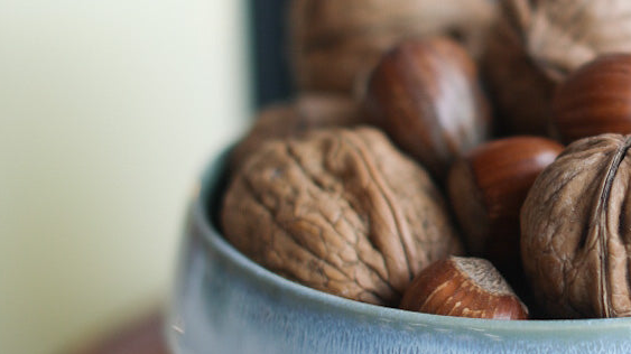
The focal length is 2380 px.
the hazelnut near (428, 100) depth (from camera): 40.9 centimetres
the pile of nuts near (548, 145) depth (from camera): 39.7 centimetres
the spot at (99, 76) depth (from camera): 50.5 centimetres
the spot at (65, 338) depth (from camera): 51.7 centimetres
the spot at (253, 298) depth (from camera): 37.9 centimetres
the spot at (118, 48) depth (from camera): 50.7 centimetres
